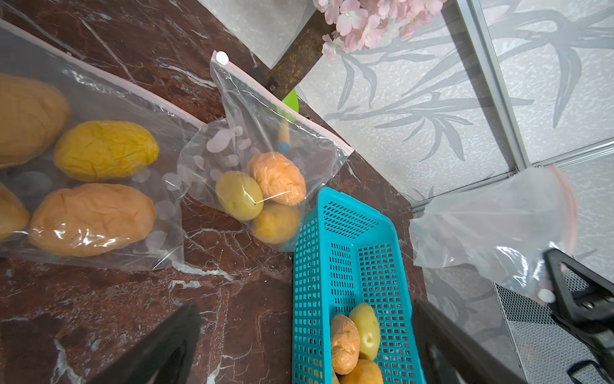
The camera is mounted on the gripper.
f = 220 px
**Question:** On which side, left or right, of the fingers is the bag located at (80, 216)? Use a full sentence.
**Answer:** Compared with the jaws, the bag located at (80, 216) is off to the left.

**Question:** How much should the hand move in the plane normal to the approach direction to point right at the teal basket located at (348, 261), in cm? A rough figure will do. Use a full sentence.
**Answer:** The sideways and vertical offset from the gripper's axis to the teal basket located at (348, 261) is 10 cm to the right and 28 cm down.

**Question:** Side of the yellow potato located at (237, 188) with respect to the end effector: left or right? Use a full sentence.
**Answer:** Compared with the jaws, the yellow potato located at (237, 188) is off to the left.

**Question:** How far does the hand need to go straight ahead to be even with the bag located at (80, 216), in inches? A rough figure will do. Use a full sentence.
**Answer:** Depth-wise, along the approach, the bag located at (80, 216) lies in front of the fingers by 4 in.

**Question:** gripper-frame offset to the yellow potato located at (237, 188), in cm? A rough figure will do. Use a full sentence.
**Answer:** The TCP reaches the yellow potato located at (237, 188) after a tool-frame translation of 9 cm to the left, 4 cm down and 19 cm forward.

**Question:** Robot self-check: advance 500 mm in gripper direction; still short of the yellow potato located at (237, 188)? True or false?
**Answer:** False.

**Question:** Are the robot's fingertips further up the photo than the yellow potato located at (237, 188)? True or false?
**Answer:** False.

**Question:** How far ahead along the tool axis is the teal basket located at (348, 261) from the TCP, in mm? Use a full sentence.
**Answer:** The forward distance from the fingertips along the approach axis to the teal basket located at (348, 261) is 320 mm.

